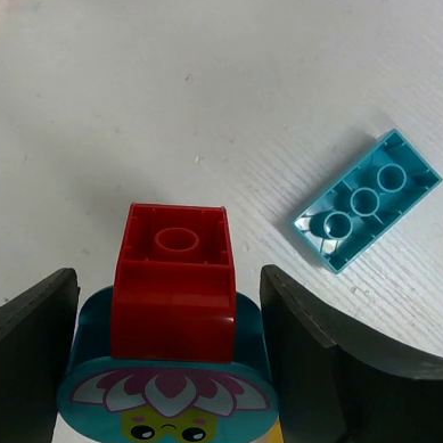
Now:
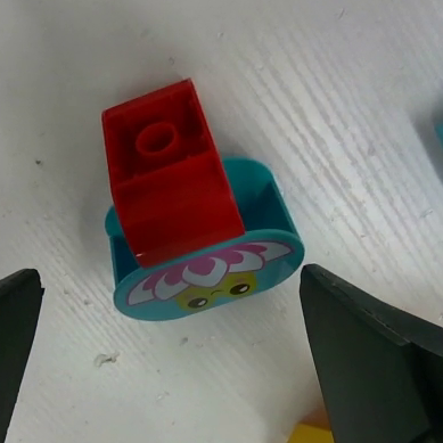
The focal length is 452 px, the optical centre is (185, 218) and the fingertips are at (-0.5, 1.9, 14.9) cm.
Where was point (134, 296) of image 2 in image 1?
[83, 391]
